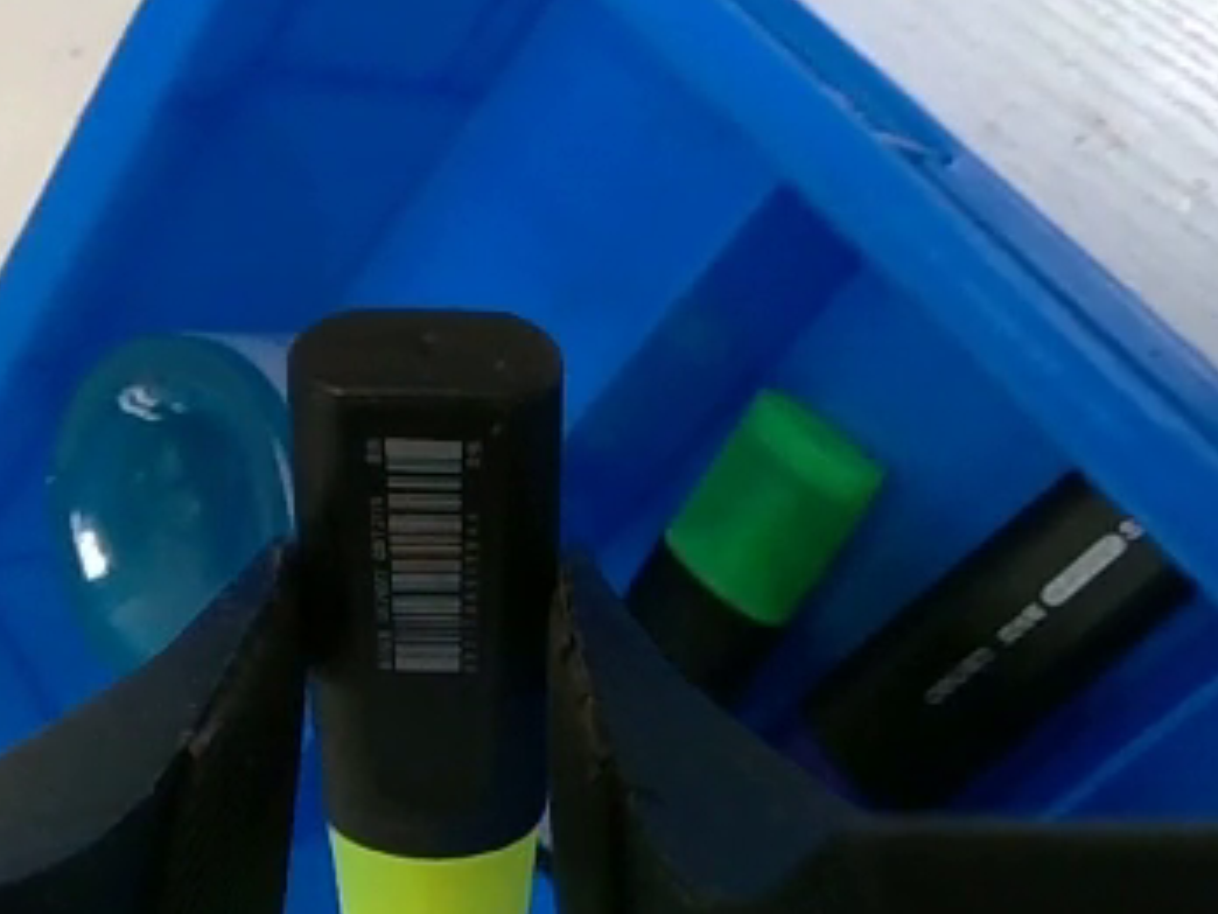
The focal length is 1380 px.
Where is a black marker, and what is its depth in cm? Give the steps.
Location: (988, 625)
Edge pixels: (936, 587), (1045, 715)
Size in pixels = √((1045 - 936)² + (715 - 587)²) = 168 px
True size ≈ 2.5 cm
Distance = focal length · true size / size in pixels = 1380 · 2.5 / 168 = 20.5 cm
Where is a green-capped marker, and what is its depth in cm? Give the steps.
Location: (761, 513)
Edge pixels: (687, 502), (813, 590)
Size in pixels = √((813 - 687)² + (590 - 502)²) = 154 px
True size ≈ 2.6 cm
Distance = focal length · true size / size in pixels = 1380 · 2.6 / 154 = 23.3 cm
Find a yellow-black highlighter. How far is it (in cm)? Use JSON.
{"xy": [421, 579], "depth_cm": 13.2}
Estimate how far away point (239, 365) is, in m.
0.228
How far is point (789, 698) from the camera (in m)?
0.248
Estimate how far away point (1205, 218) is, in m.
0.208
